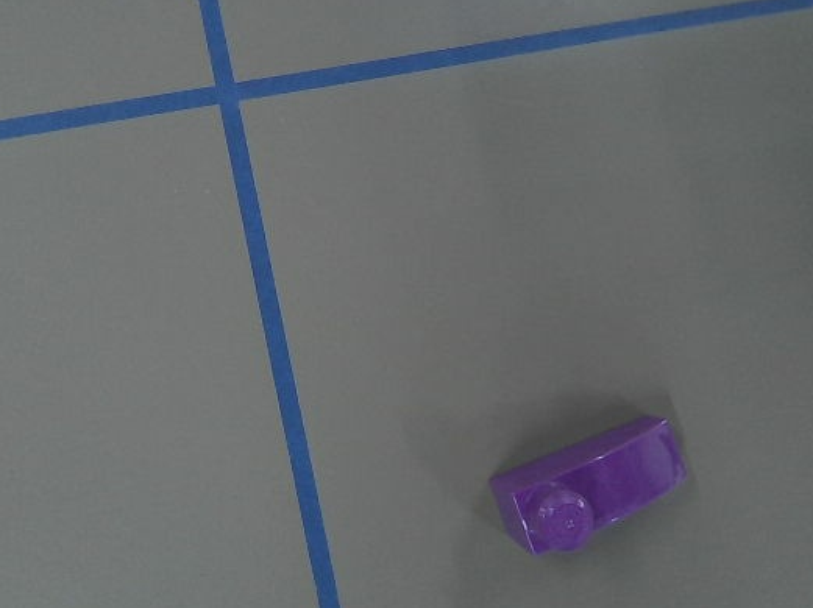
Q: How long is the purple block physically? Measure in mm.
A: 92 millimeters
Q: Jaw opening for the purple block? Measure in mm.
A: 40 millimeters
